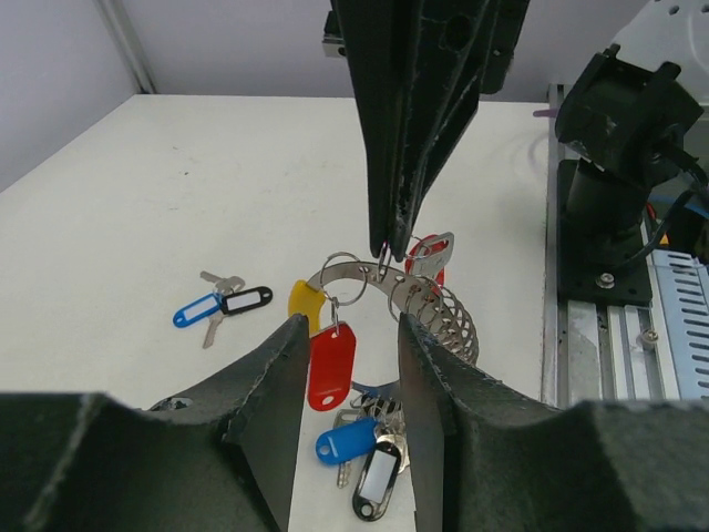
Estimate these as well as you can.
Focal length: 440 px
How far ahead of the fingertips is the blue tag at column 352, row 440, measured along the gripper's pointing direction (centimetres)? 1.6 centimetres
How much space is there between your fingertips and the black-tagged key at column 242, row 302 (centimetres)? 26.6 centimetres
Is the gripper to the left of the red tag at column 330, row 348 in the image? no
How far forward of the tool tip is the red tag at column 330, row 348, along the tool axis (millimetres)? 17 millimetres
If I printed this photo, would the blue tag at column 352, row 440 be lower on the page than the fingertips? yes
